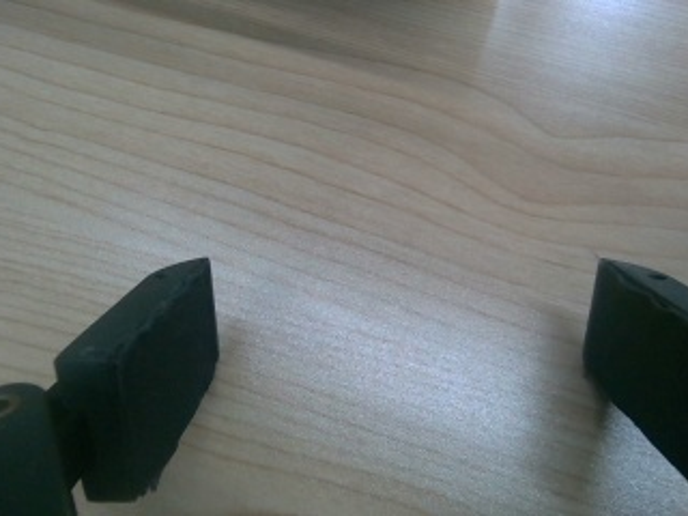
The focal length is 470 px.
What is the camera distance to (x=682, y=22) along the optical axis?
0.152 metres

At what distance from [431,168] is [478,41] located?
0.183ft

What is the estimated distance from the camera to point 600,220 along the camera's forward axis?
0.386 feet

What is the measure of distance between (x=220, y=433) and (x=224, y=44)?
0.396 feet

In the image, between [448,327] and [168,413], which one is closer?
[168,413]

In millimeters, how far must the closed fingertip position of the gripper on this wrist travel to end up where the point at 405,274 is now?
3

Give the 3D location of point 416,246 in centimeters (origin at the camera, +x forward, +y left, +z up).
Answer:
(11.6, -1.8, 0.3)

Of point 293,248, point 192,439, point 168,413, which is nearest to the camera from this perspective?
point 168,413

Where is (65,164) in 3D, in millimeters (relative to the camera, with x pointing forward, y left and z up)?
(132, 77, 26)

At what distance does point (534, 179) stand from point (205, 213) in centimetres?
8.8

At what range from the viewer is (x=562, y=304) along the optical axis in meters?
0.108

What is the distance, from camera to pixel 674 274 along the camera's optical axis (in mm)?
110

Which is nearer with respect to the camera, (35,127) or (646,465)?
(646,465)

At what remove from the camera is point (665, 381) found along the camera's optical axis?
6.9cm

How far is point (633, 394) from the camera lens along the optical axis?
0.250ft

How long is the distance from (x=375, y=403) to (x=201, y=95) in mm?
104

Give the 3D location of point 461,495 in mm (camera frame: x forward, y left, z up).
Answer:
(90, -23, -46)

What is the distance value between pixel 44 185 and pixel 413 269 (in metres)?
0.102

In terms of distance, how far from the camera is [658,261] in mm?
112

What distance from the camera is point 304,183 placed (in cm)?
12.6

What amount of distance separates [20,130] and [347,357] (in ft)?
0.385

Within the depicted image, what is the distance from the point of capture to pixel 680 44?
0.484ft

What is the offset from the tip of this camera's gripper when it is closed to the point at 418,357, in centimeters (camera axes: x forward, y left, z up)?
(-0.9, -0.4, -1.6)

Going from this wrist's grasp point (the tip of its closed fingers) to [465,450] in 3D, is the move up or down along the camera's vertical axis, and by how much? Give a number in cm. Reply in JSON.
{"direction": "down", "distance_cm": 3.3}

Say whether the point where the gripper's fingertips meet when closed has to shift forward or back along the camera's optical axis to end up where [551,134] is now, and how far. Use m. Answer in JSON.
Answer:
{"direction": "forward", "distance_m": 0.020}

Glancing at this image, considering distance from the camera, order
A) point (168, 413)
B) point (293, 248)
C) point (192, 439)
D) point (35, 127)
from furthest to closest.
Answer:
1. point (35, 127)
2. point (293, 248)
3. point (192, 439)
4. point (168, 413)

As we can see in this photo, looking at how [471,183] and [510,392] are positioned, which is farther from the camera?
[471,183]
